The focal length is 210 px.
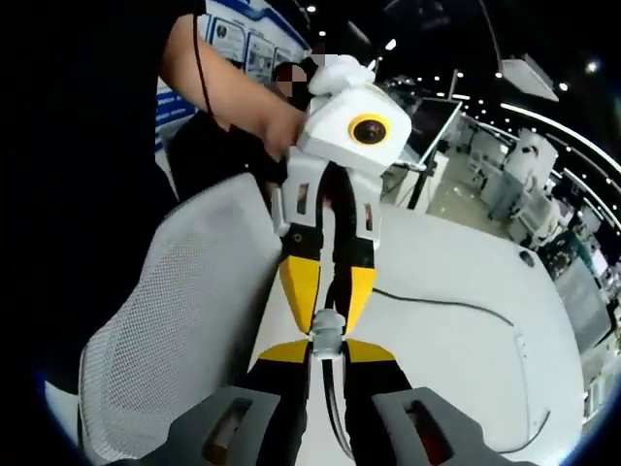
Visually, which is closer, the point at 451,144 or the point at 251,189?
the point at 251,189

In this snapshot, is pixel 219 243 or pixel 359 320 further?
pixel 359 320

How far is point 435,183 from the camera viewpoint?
5.799 feet

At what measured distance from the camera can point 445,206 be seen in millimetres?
2509

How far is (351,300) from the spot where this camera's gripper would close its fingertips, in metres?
0.030

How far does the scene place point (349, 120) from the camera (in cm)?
11.1

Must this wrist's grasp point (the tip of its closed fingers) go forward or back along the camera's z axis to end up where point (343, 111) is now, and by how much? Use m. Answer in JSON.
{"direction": "back", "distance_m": 0.021}

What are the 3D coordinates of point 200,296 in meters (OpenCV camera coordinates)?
(-0.159, 0.074, 0.234)

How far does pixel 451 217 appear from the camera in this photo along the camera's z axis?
2293 mm

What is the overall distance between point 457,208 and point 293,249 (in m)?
3.242

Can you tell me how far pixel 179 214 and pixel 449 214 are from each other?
291.0cm

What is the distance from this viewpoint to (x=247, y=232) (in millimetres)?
333

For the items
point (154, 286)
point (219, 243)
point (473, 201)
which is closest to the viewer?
point (154, 286)

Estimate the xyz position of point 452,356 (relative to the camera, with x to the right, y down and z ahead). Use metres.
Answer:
(0.235, 0.204, 0.264)

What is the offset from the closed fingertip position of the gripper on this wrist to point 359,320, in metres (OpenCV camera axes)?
(0.060, 0.066, 0.183)

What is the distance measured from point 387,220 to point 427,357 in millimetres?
373

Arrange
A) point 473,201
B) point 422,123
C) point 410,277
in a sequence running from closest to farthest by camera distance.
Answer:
1. point 410,277
2. point 422,123
3. point 473,201

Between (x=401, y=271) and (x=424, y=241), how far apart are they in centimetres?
16.0

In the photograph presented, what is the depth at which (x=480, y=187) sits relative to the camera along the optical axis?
3301 mm

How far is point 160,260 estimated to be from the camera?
0.189 meters

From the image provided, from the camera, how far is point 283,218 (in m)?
0.133

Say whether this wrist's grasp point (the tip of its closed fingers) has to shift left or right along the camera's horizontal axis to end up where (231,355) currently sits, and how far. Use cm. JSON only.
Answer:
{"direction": "left", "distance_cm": 13.1}

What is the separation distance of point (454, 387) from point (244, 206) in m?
0.471

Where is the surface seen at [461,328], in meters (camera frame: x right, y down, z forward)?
(0.281, 0.173, 0.309)

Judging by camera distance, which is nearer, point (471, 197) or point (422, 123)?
point (422, 123)

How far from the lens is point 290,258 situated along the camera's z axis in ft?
0.417

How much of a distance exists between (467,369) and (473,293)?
20.3 cm
